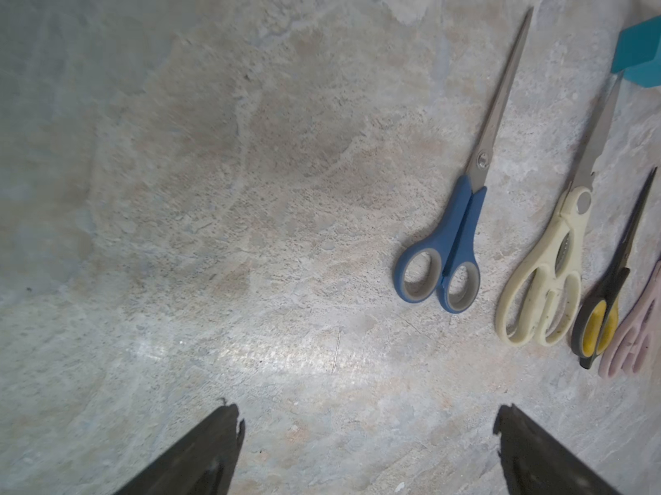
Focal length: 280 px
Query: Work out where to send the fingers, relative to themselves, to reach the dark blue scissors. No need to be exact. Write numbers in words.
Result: right five centimetres, up two centimetres, forward nine centimetres
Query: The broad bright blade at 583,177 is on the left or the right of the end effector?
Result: right
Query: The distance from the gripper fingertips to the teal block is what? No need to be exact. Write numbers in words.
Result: twenty-six centimetres
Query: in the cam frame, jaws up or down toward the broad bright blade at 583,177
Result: up
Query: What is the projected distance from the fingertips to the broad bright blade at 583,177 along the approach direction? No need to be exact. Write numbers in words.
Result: fourteen centimetres
